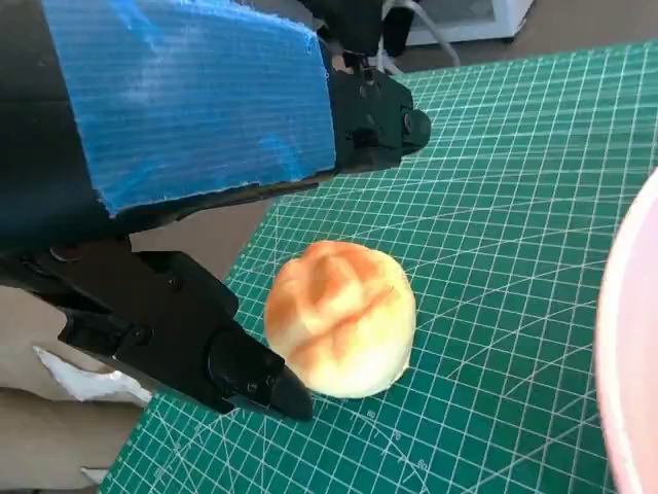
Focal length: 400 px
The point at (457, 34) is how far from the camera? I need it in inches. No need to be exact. roughly 57 inches
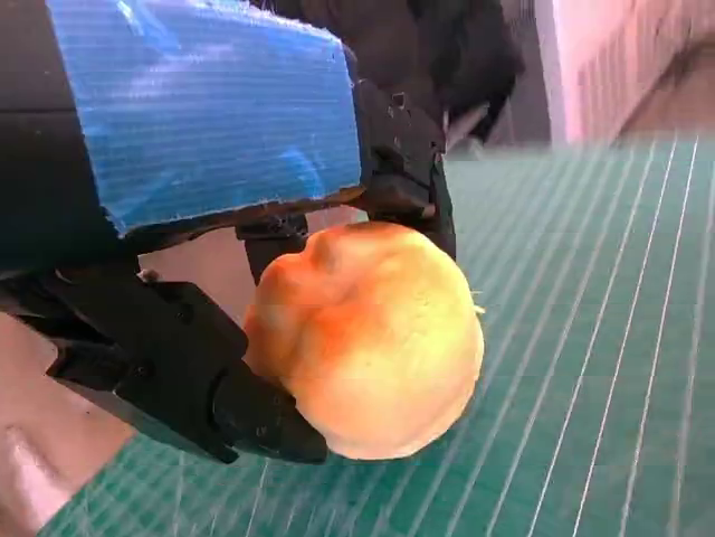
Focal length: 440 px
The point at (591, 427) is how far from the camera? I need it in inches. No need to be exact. roughly 5 inches
